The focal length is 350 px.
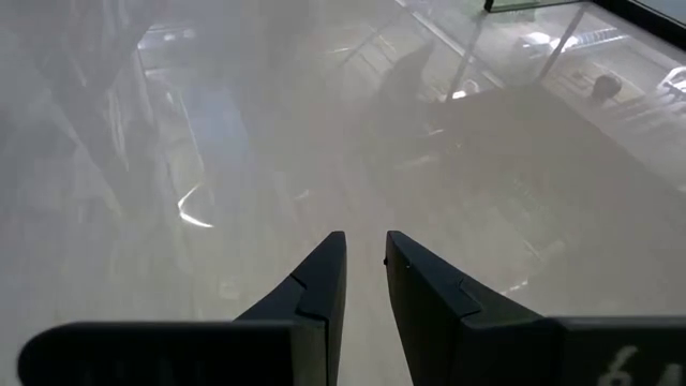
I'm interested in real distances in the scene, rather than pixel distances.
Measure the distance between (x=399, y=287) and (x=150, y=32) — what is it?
0.340 metres

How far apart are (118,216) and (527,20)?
47.3cm

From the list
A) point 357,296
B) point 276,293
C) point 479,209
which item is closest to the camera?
point 276,293

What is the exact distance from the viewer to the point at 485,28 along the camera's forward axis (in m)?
0.396

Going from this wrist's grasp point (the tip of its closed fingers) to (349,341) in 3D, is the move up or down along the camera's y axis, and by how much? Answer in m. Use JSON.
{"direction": "down", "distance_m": 0.053}

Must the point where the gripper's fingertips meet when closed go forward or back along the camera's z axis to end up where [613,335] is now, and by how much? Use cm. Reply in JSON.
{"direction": "back", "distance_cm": 7.4}

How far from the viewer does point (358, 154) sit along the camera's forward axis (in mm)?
247

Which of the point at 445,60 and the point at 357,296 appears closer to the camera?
the point at 357,296

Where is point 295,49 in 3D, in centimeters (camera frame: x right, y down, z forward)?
(-4.4, -13.3, 32.4)

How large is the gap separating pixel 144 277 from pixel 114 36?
245 mm

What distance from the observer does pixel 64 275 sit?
0.564 feet

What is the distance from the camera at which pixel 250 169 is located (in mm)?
228

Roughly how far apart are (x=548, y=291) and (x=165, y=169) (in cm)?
24.0

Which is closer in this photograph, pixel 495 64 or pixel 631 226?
pixel 631 226

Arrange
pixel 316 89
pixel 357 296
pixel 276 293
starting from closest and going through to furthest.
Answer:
1. pixel 276 293
2. pixel 357 296
3. pixel 316 89

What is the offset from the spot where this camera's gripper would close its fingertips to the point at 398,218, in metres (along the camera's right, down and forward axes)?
(0.024, -0.003, 0.107)

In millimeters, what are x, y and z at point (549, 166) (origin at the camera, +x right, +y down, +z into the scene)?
(156, -20, 262)

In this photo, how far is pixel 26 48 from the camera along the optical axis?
11.08 inches

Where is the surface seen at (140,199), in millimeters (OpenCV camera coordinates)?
(-119, 4, 204)

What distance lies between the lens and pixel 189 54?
30.1 cm

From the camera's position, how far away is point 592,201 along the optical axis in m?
0.245

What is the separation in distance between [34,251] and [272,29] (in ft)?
0.881

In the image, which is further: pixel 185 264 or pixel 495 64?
pixel 495 64

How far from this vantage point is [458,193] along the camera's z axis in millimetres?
235

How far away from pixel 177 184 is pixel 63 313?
86 millimetres

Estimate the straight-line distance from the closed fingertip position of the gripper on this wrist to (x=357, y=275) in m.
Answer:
0.085

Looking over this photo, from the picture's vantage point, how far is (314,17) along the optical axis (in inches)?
14.45
